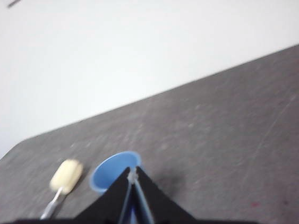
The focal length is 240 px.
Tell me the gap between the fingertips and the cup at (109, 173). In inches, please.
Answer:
about 10.4 inches
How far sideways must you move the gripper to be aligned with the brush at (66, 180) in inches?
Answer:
left: 5.9 inches
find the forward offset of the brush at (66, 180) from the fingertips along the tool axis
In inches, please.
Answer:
about 13.4 inches
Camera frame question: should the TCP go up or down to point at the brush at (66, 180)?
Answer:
down
